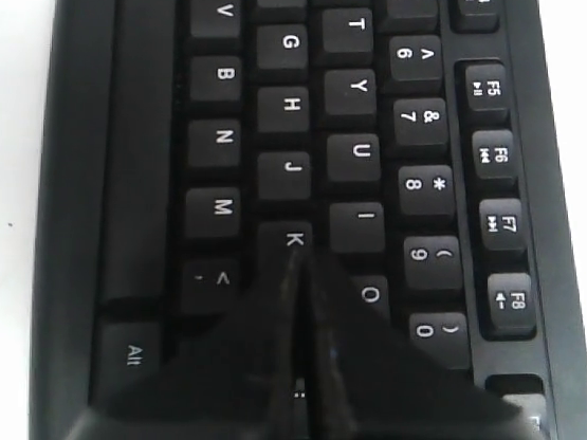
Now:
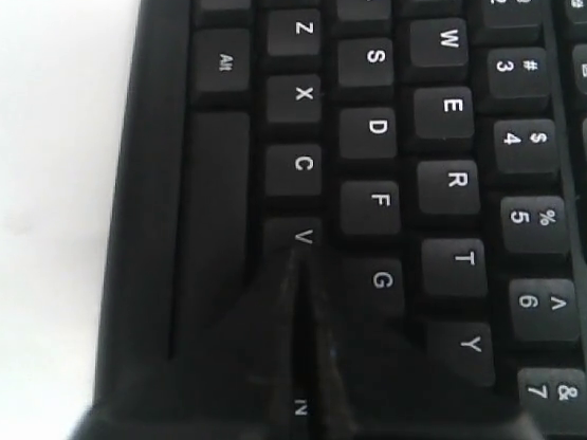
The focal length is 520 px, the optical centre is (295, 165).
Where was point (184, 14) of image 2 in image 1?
out of view
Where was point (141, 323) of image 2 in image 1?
[83, 84]
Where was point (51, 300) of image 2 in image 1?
out of view
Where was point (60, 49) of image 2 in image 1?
out of view
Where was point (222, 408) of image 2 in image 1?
on the gripper
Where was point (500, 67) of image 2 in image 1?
out of view
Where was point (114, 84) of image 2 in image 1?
out of view
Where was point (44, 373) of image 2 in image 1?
out of view
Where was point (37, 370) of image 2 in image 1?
out of view
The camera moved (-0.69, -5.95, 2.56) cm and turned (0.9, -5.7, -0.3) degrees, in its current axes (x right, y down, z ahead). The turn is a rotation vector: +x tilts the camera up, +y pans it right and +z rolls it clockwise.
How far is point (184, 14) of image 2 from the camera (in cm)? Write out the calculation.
Same point in image 1: out of view, so can't triangulate
Depth ≈ 14.7 cm
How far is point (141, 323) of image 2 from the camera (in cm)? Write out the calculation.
Same point in image 1: (83, 84)
Lens distortion: small
With the camera's turn undone = (83, 84) rotated by (-0.9, 5.7, 0.3) degrees = (142, 94)
Shift in y = 94 - 323 = -229 px
Pixels from centre = 94 - 165 = -71 px
Depth = (focal length * move down - pixels from centre * move ahead) / shift = (520 * (-5.95) - (-71) * 2.56) / (-229) = (-3094 - (-181.76)) / (-229) = -2912.24 / (-229) = 12.7 cm
